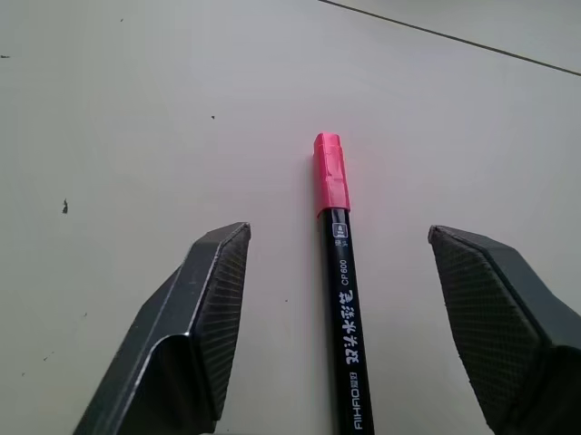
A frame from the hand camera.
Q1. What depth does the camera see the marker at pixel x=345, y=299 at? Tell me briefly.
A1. About 11.9cm.

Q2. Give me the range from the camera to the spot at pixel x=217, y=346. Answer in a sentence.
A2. The camera is 6.7cm from the spot at pixel x=217, y=346.

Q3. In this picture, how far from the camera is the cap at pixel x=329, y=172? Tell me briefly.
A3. 14.2cm from the camera.

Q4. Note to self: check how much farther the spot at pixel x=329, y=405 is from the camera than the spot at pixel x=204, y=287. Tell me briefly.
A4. By about 4.7cm.

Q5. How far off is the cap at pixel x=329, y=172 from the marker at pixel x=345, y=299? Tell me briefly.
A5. Around 5.1cm, point to point.

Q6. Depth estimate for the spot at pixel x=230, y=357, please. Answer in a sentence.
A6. The camera is 7.5cm from the spot at pixel x=230, y=357.

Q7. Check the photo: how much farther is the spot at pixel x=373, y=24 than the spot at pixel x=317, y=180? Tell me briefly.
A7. About 7.2cm.

